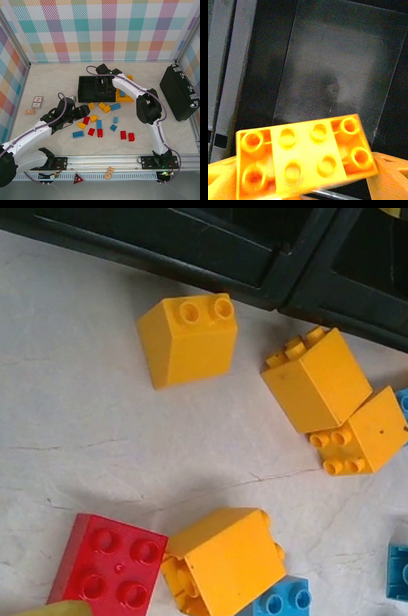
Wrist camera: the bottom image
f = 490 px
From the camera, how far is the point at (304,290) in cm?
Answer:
~21.6 centimeters
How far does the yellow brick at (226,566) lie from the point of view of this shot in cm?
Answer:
~18.5 centimeters
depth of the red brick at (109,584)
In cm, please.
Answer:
~17.4 centimeters
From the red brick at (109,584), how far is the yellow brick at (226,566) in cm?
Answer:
~4.4 centimeters
